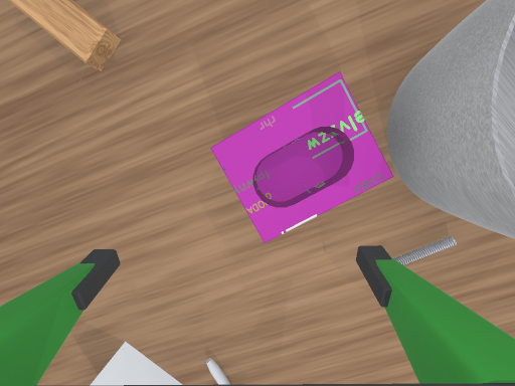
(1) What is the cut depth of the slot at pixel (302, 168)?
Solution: around 0.8 inches
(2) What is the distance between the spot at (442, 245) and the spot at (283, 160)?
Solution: around 4.4 inches
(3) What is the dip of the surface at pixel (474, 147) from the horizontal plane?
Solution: around 90°
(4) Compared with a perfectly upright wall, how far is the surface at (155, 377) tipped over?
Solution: around 42°
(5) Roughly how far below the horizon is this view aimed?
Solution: around 82°
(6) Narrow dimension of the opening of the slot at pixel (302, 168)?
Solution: around 1.1 inches
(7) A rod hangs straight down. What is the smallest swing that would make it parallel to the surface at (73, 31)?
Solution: around 90°
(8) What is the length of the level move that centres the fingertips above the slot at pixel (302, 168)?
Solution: around 1.7 inches
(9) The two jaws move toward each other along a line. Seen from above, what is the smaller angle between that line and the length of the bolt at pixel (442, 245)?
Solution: around 24°
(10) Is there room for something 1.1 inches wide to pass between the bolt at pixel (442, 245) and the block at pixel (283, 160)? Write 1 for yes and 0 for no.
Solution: 1
